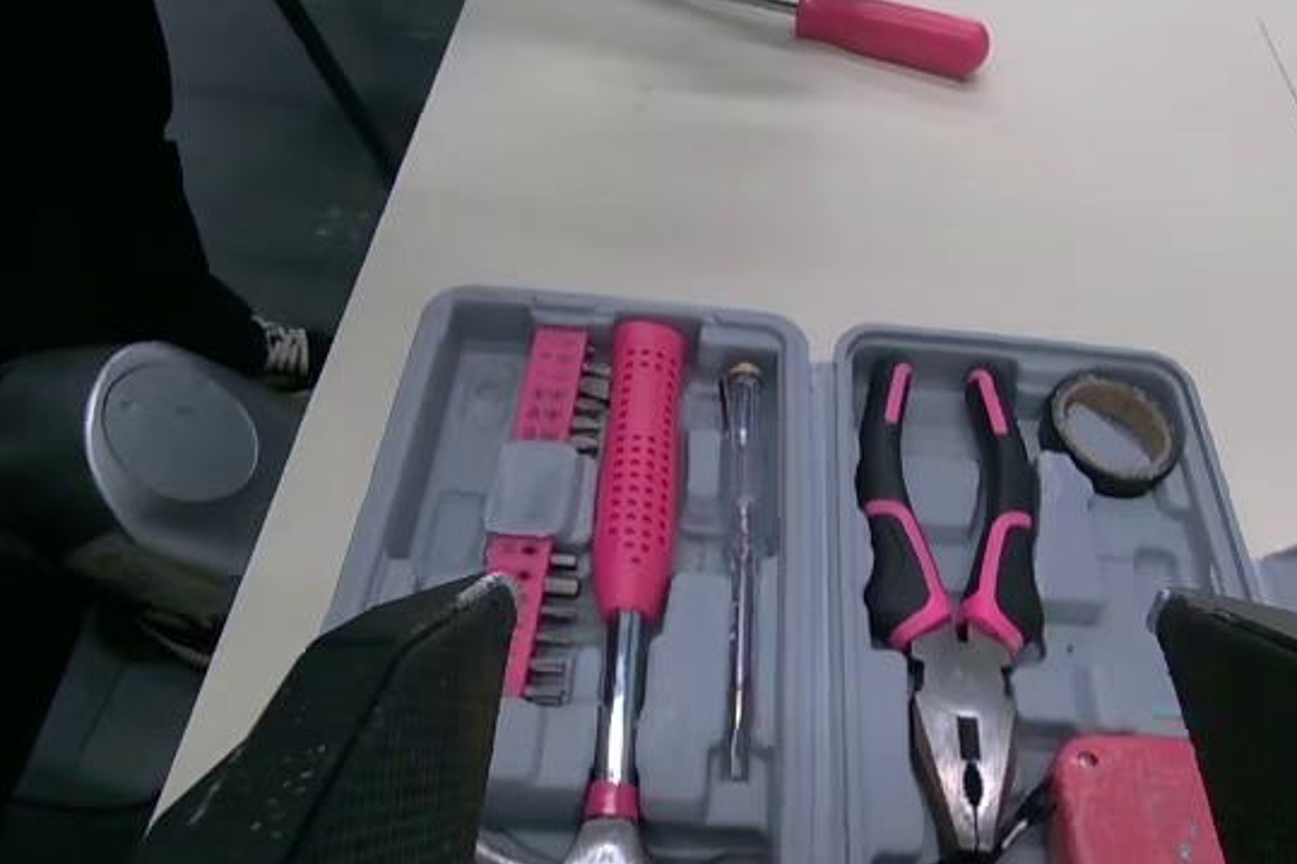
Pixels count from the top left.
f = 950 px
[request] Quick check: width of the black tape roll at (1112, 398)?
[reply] roughly 1.7 in
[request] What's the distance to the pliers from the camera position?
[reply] roughly 9.9 in
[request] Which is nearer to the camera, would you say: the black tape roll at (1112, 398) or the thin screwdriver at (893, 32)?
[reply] the black tape roll
